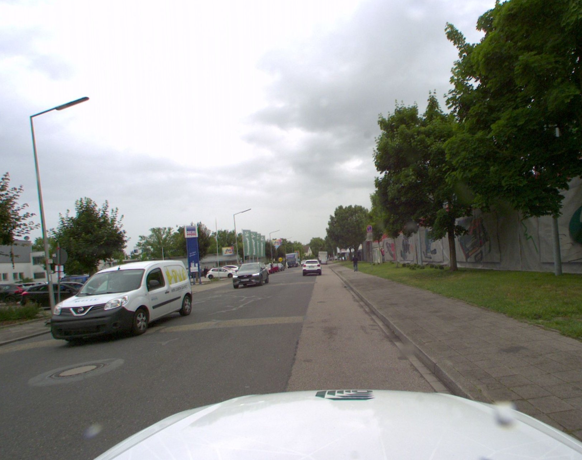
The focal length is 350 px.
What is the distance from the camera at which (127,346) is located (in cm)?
728

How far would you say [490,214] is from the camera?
16.7 meters

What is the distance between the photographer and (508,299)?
7396mm

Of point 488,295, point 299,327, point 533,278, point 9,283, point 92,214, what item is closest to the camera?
point 299,327

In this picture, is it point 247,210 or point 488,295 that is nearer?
point 488,295

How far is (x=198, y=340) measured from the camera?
7.18 meters

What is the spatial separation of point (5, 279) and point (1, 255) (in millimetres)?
86034

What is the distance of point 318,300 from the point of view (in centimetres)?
1271

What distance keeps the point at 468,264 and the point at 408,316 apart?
48.1 feet

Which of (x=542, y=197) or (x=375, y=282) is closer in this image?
(x=542, y=197)

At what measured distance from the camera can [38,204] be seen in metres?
16.0

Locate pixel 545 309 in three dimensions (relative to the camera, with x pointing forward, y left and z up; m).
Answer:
(5.80, -4.76, -1.45)

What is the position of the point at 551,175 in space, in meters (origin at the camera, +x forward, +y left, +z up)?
(8.10, -6.60, 1.38)

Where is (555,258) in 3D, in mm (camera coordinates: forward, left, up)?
(10726, -9061, -927)

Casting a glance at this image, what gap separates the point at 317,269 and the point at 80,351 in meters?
26.1

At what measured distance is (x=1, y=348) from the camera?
10071 mm

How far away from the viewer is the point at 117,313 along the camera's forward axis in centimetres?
847

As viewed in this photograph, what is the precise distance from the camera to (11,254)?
16.3 meters

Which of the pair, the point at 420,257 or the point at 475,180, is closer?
the point at 475,180

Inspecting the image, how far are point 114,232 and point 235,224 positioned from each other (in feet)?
80.8

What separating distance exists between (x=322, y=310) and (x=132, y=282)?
5.51 meters

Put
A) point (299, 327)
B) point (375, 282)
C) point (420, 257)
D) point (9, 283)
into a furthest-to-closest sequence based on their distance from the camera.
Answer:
point (9, 283) > point (420, 257) > point (375, 282) > point (299, 327)

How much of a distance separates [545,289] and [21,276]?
347 ft
